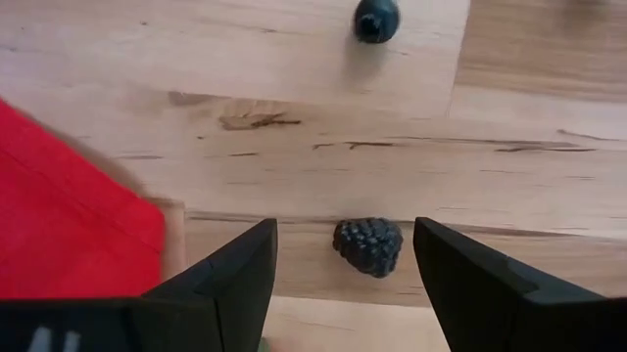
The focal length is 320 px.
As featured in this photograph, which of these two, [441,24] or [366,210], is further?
[366,210]

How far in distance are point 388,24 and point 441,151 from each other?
0.172 ft

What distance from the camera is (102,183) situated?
12.3cm

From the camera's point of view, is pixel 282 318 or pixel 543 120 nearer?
pixel 543 120

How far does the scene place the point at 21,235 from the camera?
0.11 meters

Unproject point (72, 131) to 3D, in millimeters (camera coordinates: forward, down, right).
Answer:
(124, -18, -97)

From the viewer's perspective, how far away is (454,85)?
11.8 centimetres

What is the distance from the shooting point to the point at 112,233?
0.12 m

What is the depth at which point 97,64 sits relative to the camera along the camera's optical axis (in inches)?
4.58

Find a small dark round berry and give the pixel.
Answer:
(377,20)

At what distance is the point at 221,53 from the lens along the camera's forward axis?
115mm

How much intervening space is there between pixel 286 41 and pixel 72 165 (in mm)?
94

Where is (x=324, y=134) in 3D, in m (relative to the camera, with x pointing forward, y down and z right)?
(0.124, -0.016, 0.002)

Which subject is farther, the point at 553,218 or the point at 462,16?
the point at 553,218

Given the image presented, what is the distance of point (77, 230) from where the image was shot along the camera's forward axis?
0.12 m

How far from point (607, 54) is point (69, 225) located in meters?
0.21

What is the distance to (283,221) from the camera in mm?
136

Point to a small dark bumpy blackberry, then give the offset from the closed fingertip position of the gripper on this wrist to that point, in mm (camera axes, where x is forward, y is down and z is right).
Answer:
(369, 245), offset (9, 7, 8)

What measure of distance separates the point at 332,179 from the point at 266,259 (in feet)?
0.16
